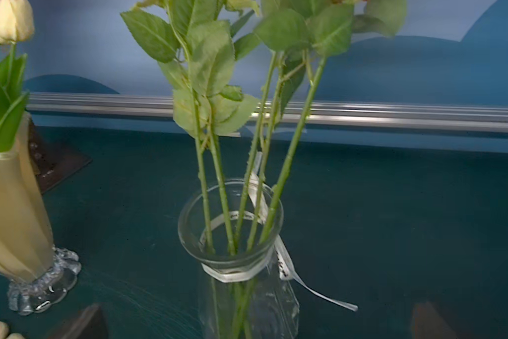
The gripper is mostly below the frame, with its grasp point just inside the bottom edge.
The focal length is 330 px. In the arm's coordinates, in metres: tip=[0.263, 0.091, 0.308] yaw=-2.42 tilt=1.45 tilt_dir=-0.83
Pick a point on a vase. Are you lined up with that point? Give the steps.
Vase: pixel (247, 316)
Spot straight below the gripper: below the picture
Error right in the picture ≈ -0.026 m
Error up in the picture ≈ 0.129 m
Picture right, in the arm's axes = (cos(yaw), sin(yaw)) = (cos(-2.42), sin(-2.42)) = (-0.751, -0.661)
Picture up, in the arm's axes = (-sin(yaw), cos(yaw)) = (0.661, -0.751)
Move = error right × picture right + error up × picture up = -0.026 × (-0.751, -0.661) + 0.129 × (0.661, -0.751) = (0.105, -0.080) m
Goal = tip + move = (0.263, 0.091) + (0.105, -0.080) = (0.368, 0.011) m
Length of the move = √(0.105² + (-0.080)²) = 0.132 m
Lined up (within 0.02 m)? 0.132 ≥ 0.02, so no
